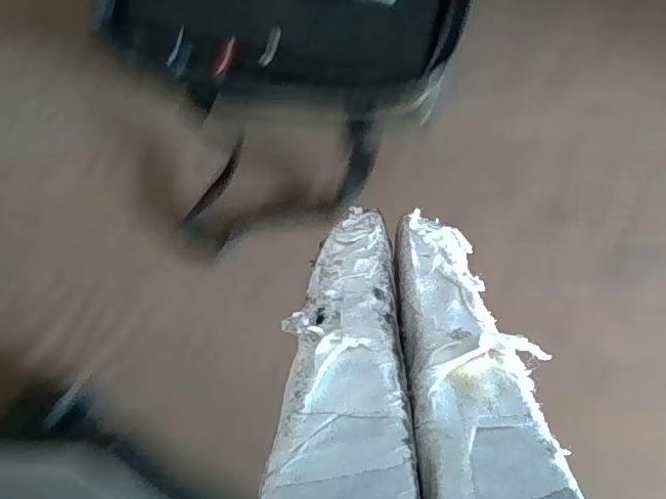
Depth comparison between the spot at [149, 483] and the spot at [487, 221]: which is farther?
The spot at [487, 221]

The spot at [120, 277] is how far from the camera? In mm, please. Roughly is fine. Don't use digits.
Seven hundred seventeen millimetres

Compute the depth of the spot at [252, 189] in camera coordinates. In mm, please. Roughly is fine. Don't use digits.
Seven hundred three millimetres

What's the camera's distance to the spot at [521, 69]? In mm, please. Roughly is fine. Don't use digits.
Six hundred seventy-five millimetres

